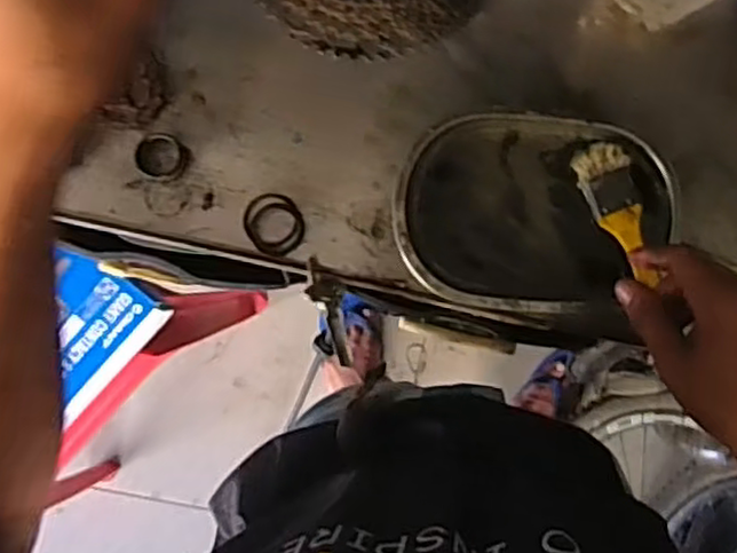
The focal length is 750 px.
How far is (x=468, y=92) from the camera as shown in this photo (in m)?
0.589

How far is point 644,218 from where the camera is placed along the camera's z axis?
563 millimetres

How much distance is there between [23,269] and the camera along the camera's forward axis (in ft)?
1.150

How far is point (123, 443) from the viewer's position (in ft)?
4.824

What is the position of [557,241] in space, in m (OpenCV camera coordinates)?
(0.152, -0.029, 0.580)

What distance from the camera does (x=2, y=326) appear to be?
353 millimetres

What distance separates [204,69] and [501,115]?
234 mm

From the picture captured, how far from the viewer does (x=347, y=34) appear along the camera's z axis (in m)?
0.592

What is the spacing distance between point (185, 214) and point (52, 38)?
0.312m

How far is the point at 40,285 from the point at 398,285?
10.90 inches

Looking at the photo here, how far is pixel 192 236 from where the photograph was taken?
0.610 metres

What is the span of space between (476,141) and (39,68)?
33.7cm

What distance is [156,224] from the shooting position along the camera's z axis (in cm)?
60.8

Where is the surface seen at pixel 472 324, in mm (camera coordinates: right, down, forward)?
(126, 54, 877)

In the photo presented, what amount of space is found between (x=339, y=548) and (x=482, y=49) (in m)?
0.403

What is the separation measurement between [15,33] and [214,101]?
1.020ft

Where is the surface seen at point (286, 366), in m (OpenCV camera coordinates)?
(-0.133, 0.158, 1.437)

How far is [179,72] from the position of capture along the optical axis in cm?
60.9
